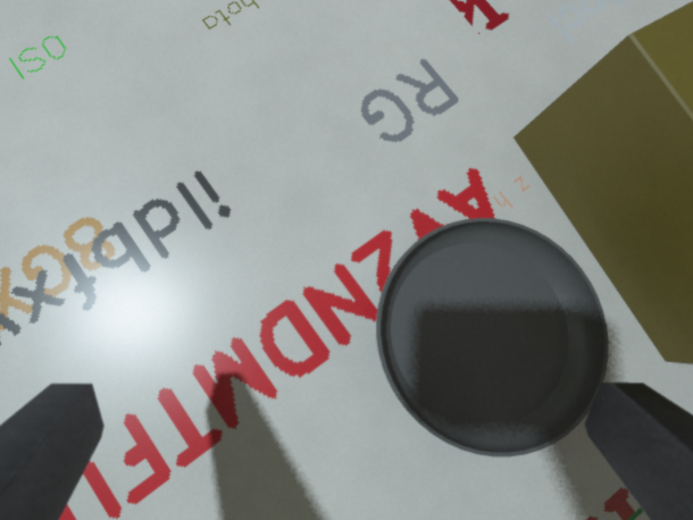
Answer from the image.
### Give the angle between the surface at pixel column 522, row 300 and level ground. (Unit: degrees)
0°.

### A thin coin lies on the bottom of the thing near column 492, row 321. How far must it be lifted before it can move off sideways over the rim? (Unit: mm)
9 mm.

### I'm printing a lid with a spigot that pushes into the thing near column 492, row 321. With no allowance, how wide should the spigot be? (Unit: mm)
69 mm.

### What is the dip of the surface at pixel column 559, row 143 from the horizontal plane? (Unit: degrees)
90°.

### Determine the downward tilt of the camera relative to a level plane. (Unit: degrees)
77°.

